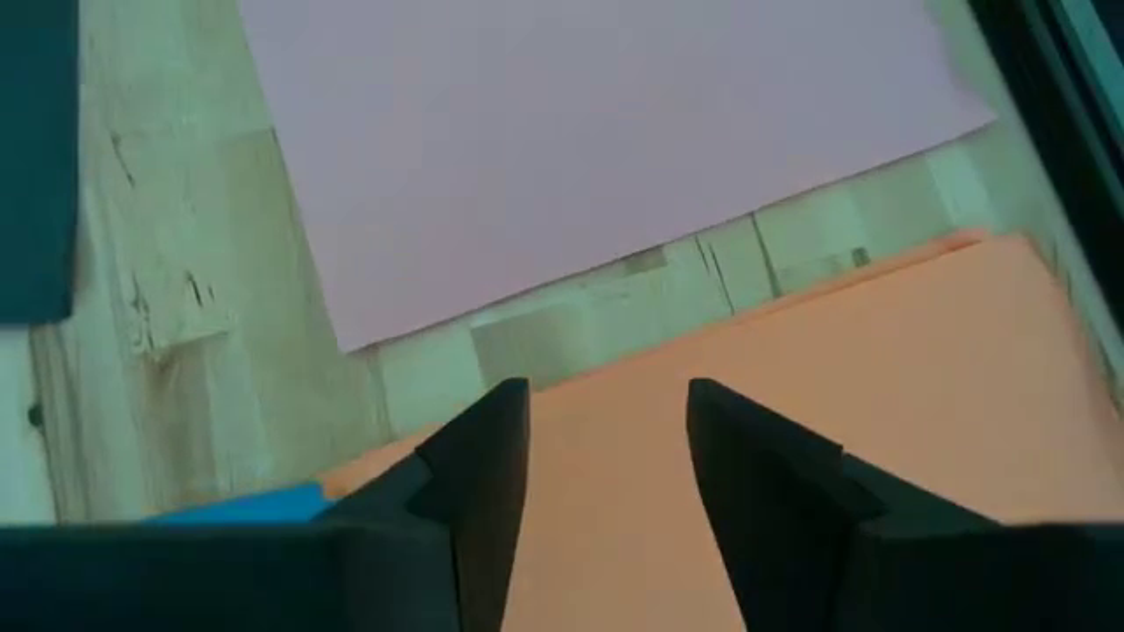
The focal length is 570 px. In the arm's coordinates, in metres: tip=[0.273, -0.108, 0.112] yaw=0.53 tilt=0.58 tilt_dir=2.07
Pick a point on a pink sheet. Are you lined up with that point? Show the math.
Pink sheet: at (524, 137)
Where the gripper would land: (582, 430)
Error right in the picture ≈ -0.024 m
Error up in the picture ≈ 0.124 m
Picture right, in the arm's axes = (cos(yaw), sin(yaw)) = (cos(0.53), sin(0.53)) = (0.863, 0.506)
Picture up, in the arm's axes = (-sin(yaw), cos(yaw)) = (-0.506, 0.863)
Move = error right × picture right + error up × picture up = -0.024 × (0.863, 0.506) + 0.124 × (-0.506, 0.863) = (-0.083, 0.095) m
Goal = tip + move = (0.273, -0.108) + (-0.083, 0.095) = (0.190, -0.013) m
Distance to move = √((-0.083)² + 0.095²) = 0.126 m
Lined up (within 0.02 m)? 0.126 ≥ 0.02, so no
